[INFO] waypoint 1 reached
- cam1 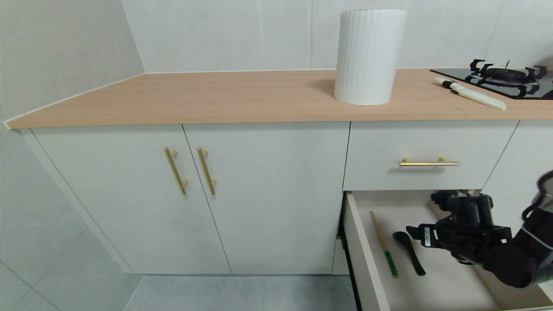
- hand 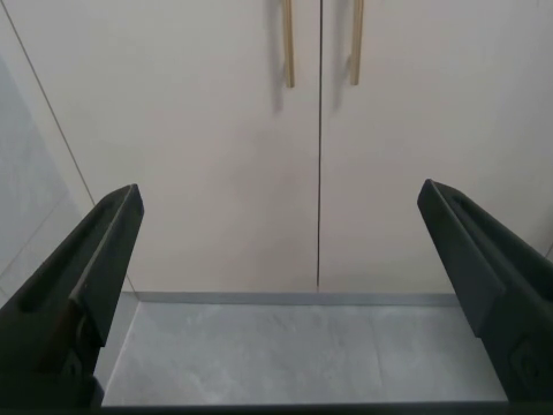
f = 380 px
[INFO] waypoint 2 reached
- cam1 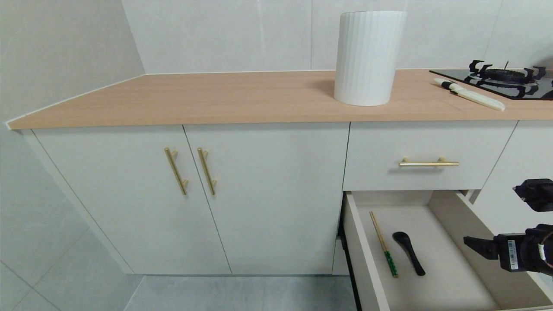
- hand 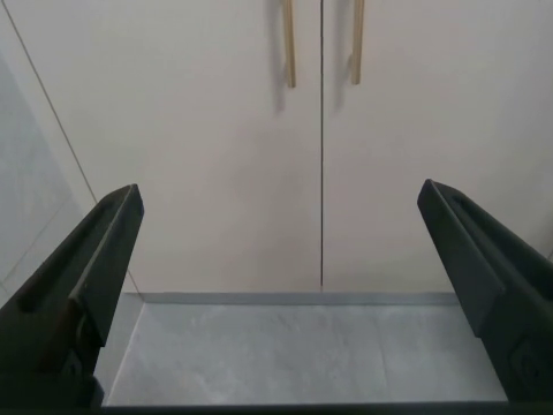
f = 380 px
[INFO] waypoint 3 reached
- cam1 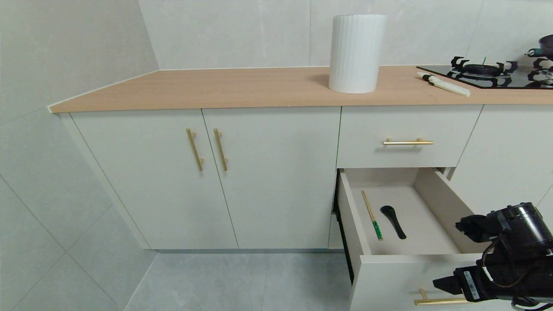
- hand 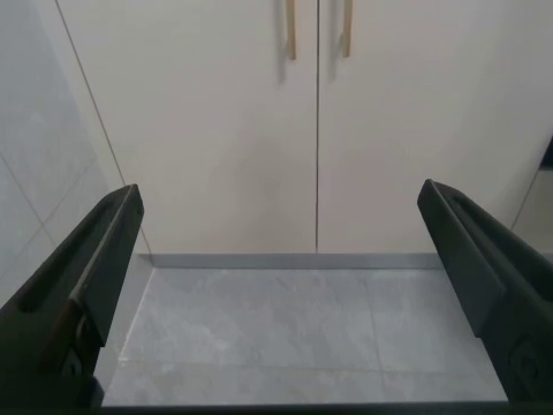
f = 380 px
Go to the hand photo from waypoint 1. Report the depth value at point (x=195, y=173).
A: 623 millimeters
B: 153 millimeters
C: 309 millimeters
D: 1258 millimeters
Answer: A: 623 millimeters
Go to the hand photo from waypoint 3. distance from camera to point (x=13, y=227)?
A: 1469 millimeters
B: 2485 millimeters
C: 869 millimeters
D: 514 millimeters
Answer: D: 514 millimeters
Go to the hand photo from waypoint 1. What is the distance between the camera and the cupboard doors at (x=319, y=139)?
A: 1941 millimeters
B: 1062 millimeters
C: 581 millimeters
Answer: C: 581 millimeters
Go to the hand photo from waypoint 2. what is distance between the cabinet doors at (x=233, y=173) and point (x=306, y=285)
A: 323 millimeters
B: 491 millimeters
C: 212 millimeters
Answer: A: 323 millimeters
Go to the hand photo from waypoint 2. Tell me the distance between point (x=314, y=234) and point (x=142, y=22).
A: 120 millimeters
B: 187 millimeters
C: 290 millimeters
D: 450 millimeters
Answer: D: 450 millimeters
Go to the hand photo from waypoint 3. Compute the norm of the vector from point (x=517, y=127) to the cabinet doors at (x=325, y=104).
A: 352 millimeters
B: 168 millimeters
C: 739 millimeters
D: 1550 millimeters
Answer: A: 352 millimeters
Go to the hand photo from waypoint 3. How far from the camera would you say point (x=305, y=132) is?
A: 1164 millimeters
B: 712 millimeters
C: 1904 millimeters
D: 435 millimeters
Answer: B: 712 millimeters
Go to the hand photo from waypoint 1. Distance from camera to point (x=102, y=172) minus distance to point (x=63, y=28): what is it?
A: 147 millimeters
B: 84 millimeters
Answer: A: 147 millimeters
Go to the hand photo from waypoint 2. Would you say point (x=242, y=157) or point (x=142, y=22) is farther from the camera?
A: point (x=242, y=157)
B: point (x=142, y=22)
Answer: A: point (x=242, y=157)
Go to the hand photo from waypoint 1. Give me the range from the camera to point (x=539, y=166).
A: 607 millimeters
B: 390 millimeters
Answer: A: 607 millimeters
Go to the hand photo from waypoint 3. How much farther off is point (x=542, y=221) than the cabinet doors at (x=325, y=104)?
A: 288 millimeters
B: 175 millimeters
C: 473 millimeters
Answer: B: 175 millimeters
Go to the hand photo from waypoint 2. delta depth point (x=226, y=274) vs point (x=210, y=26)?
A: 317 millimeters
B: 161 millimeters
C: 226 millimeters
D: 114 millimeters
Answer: A: 317 millimeters
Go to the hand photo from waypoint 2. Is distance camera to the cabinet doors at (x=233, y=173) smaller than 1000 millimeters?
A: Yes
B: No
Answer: A: Yes
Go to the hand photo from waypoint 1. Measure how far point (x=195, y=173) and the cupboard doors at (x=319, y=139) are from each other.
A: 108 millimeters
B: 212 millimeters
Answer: B: 212 millimeters
